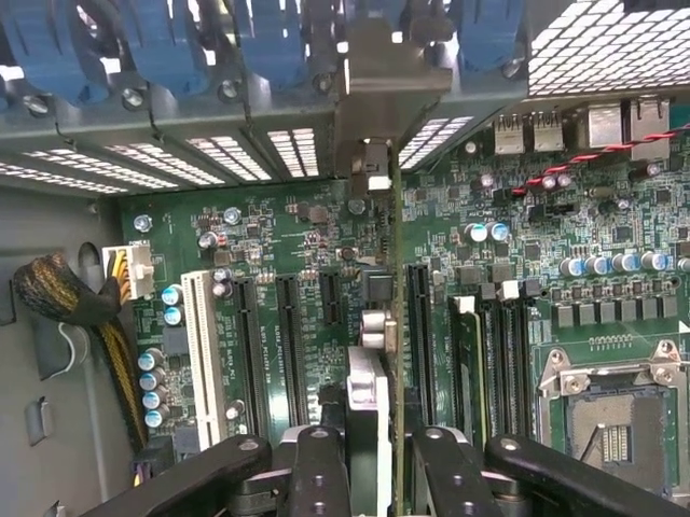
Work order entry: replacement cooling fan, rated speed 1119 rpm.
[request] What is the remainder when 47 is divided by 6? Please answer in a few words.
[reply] The remainder is 5
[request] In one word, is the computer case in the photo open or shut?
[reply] Open
[request] distance camera the processor socket located at (615, 421)
In centimetres, please. A rough figure will do.
[reply] 21
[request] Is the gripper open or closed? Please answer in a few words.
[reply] Nearly closed, around a thin card
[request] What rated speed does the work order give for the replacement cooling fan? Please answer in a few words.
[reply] 1119 rpm
[request] Kindly provide the distance between the processor socket located at (615, 421) and the motherboard located at (281, 226). In centimetres, please. A rough figure will do.
[reply] 19
[request] the depth at point (685, 267), in centimetres? A rough figure will do.
[reply] 21
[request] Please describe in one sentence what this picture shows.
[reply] The picture shows a black robotic gripper at a thin upright card above a green circuit board inside a metal computer case.
